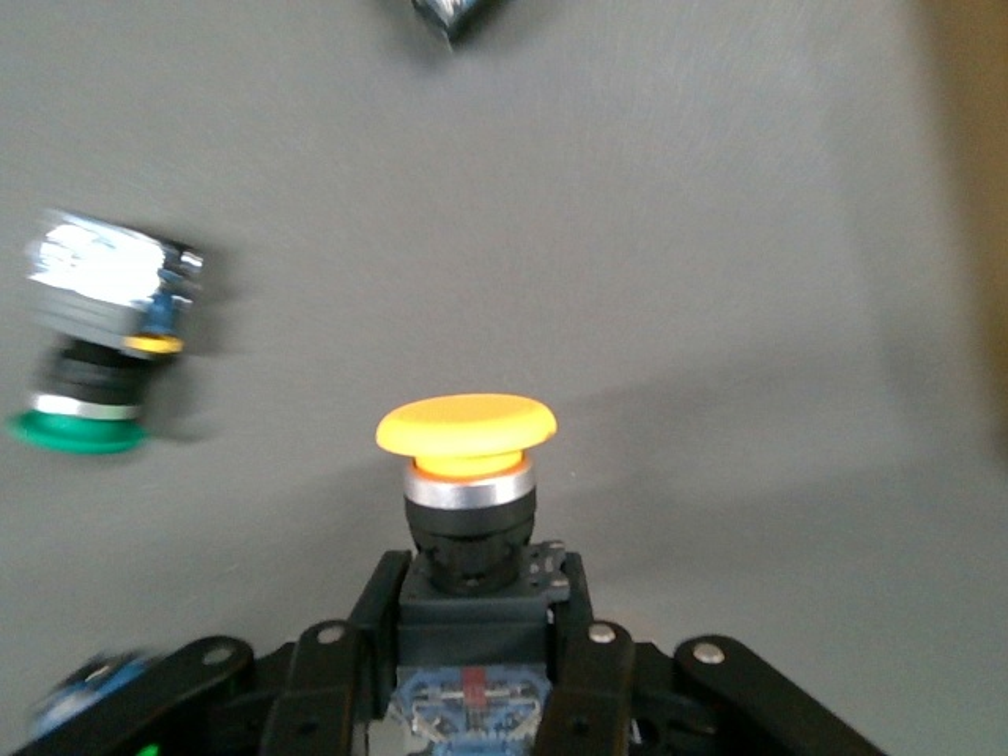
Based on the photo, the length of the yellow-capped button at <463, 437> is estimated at 4 centimeters.
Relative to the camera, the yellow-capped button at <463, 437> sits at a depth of 13 centimeters.
